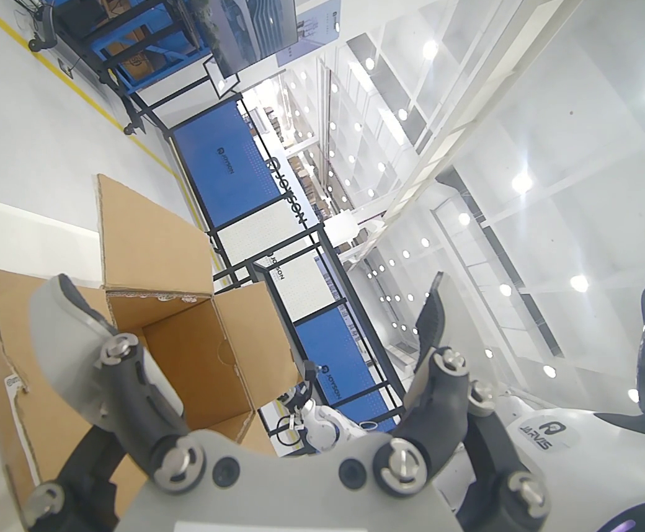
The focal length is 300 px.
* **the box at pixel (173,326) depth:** 0.54 m
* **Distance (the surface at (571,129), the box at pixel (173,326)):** 5.67 m
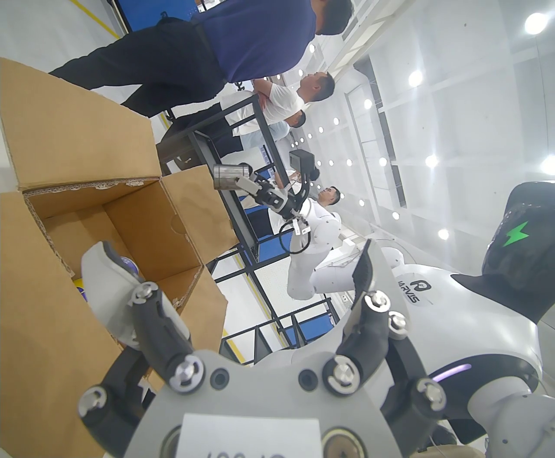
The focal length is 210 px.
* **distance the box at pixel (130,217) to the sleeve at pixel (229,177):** 0.25 m
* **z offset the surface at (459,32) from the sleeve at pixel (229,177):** 2.66 m
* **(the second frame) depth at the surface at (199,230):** 0.50 m
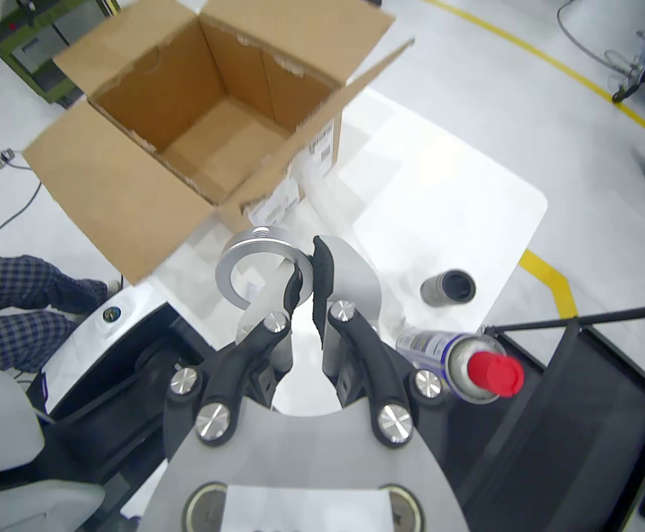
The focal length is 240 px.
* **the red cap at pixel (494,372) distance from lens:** 0.19 m
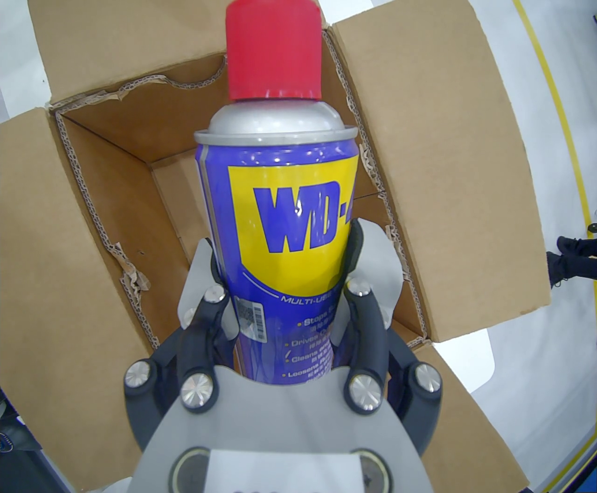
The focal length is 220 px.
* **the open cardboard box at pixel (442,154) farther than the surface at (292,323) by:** 0.09 m
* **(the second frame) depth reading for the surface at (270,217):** 2.27 m
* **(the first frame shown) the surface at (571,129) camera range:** 4.25 m
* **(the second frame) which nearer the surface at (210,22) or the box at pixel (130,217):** the box at pixel (130,217)
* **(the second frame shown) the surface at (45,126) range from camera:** 0.19 m
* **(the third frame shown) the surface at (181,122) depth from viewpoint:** 0.48 m
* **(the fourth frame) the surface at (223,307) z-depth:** 0.09 m
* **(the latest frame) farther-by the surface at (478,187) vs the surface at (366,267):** 0.10 m
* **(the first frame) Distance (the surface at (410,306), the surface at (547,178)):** 3.29 m
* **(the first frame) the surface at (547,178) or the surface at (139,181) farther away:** the surface at (547,178)
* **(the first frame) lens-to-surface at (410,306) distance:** 6.58 m
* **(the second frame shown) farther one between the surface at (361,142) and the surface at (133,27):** the surface at (361,142)
